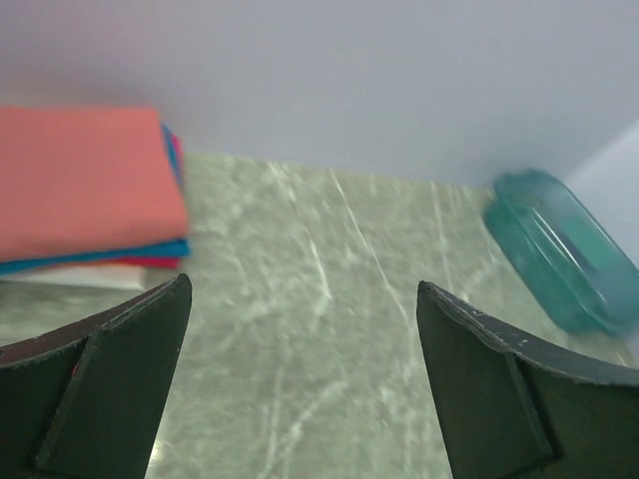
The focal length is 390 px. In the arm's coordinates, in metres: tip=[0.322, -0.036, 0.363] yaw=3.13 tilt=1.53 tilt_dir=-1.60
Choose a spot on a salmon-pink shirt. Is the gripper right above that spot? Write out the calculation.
Salmon-pink shirt: at (81, 180)
Going straight down, the gripper lands at: (193, 444)
Error right in the picture ≈ -0.179 m
Error up in the picture ≈ 0.228 m
Picture right, in the arm's axes = (cos(yaw), sin(yaw)) = (cos(3.13), sin(3.13)) = (-1.000, 0.012)
Picture up, in the arm's axes = (-sin(yaw), cos(yaw)) = (-0.012, -1.000)
Move = error right · picture right + error up · picture up = -0.179 · (-1.000, 0.012) + 0.228 · (-0.012, -1.000) = (0.176, -0.230) m
Target = tip + move = (0.322, -0.036) + (0.176, -0.230) = (0.498, -0.266) m
Length of the move = √(0.176² + (-0.230)²) = 0.290 m
Lined up (within 0.02 m)? 0.290 ≥ 0.02, so no
